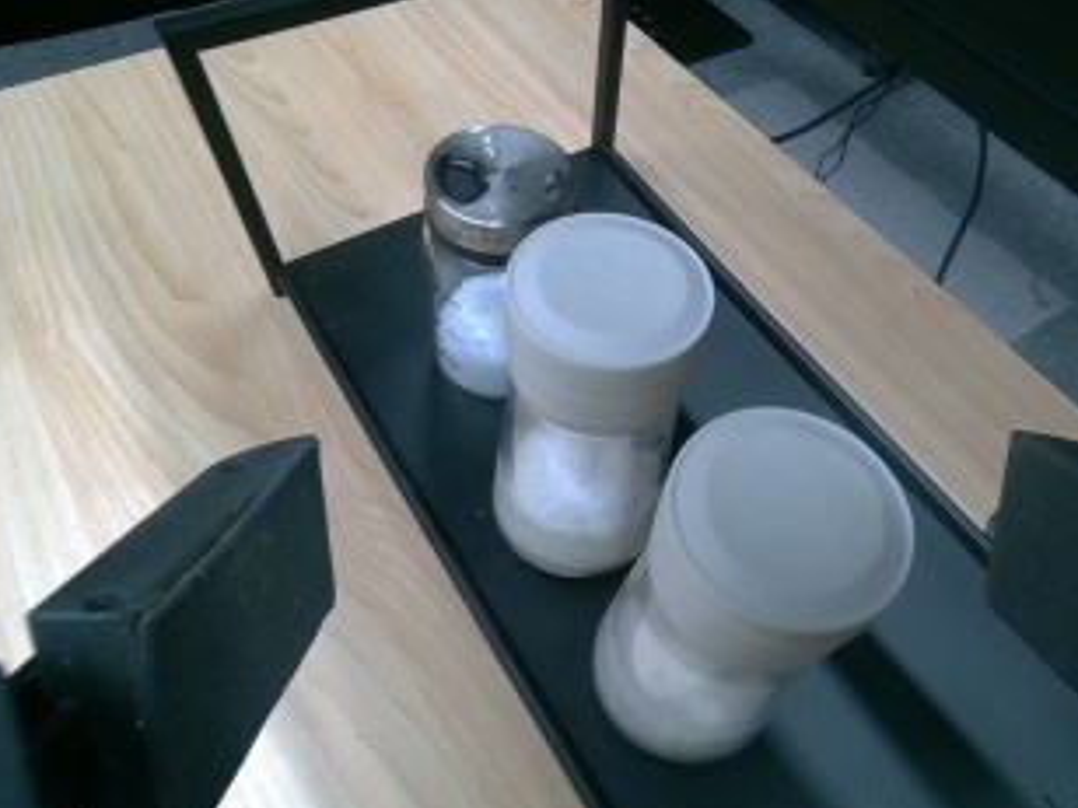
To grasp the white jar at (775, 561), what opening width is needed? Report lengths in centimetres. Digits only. 4.9
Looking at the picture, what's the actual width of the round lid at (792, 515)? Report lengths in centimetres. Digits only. 5.5
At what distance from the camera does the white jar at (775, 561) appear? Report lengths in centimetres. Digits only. 16.5
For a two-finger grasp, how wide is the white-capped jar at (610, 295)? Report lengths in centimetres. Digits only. 4.8
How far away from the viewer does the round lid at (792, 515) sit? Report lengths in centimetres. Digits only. 17.1
